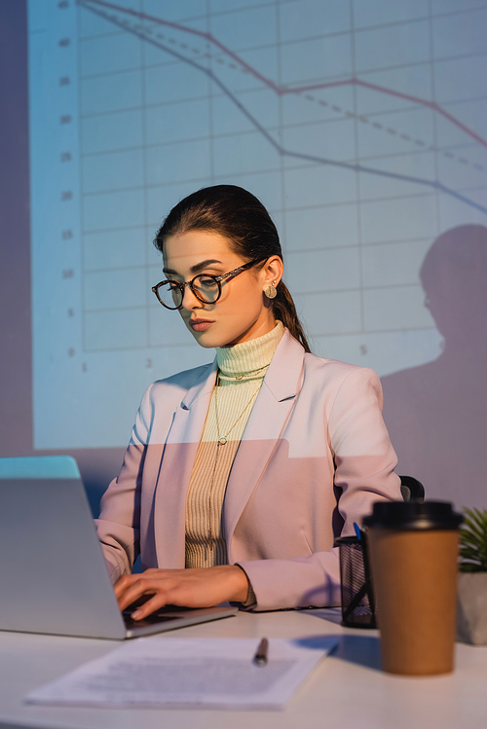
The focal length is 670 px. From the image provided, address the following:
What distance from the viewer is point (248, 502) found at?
1.34 m

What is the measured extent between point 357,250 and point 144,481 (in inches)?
29.4

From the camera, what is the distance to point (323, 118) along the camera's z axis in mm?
1674

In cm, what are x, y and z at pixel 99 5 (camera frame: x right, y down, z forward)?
(-43, -107, 198)

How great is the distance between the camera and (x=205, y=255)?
4.93ft

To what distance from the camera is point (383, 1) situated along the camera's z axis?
159 cm

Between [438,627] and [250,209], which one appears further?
[250,209]

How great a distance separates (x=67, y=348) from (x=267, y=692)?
154 centimetres

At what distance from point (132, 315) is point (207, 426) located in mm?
473

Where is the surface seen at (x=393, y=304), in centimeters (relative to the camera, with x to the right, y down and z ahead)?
(36, -14, 159)

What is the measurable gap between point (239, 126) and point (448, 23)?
56cm

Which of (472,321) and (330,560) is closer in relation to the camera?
(330,560)

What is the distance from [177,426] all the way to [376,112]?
89 cm

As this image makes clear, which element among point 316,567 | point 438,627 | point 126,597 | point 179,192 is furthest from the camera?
point 179,192

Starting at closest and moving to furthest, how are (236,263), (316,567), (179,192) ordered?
1. (316,567)
2. (236,263)
3. (179,192)

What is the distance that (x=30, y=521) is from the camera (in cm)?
73

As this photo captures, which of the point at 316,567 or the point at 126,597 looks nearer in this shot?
the point at 126,597

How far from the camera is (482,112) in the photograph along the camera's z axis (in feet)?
4.98

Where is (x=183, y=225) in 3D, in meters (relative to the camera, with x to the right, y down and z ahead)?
(-0.14, -0.32, 1.54)

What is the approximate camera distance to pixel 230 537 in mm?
1328

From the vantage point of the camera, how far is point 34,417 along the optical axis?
79.3 inches

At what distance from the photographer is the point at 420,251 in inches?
61.9

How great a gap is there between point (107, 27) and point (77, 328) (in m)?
0.89
